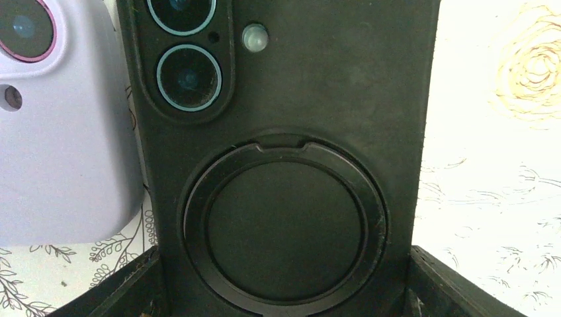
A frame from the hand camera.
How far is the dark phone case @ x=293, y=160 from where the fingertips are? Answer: 4.0 centimetres
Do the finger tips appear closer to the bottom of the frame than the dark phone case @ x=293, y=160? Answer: yes
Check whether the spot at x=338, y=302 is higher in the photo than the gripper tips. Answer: no
